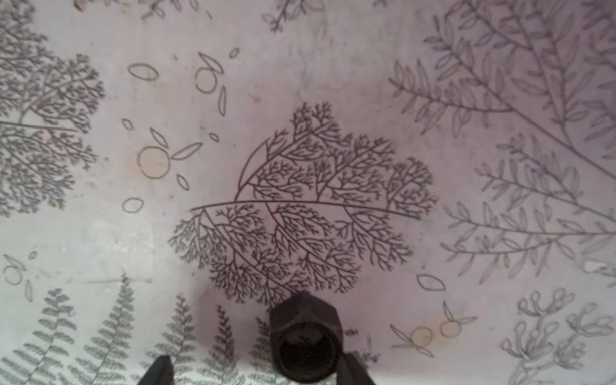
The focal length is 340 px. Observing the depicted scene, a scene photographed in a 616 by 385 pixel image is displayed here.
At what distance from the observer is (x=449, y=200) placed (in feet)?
0.34

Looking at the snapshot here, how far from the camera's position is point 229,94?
0.09 meters

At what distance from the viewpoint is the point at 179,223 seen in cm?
9.6

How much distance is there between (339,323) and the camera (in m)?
0.10

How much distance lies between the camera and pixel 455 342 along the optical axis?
0.12 meters

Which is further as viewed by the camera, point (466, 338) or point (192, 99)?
point (466, 338)

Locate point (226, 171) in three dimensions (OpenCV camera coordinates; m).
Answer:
(-0.024, -0.006, 0.094)

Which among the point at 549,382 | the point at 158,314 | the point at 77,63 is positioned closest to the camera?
the point at 77,63

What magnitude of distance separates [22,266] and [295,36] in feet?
0.34

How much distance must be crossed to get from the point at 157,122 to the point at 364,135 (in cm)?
5.7

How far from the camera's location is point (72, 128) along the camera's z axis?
85mm

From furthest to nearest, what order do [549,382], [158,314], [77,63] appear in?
[549,382], [158,314], [77,63]

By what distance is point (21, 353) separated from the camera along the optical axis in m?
0.10

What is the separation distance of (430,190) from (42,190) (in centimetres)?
11.2

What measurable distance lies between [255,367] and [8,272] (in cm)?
8.4

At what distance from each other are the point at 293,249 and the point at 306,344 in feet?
0.09

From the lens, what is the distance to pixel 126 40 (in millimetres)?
81

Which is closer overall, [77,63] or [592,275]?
[77,63]

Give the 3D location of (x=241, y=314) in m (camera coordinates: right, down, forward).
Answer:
(-0.022, 0.036, 0.107)

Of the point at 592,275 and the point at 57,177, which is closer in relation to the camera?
the point at 57,177

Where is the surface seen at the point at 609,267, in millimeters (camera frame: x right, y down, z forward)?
(88, 21, 116)

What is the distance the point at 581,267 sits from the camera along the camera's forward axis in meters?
0.12

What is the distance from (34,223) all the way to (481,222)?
0.435 feet
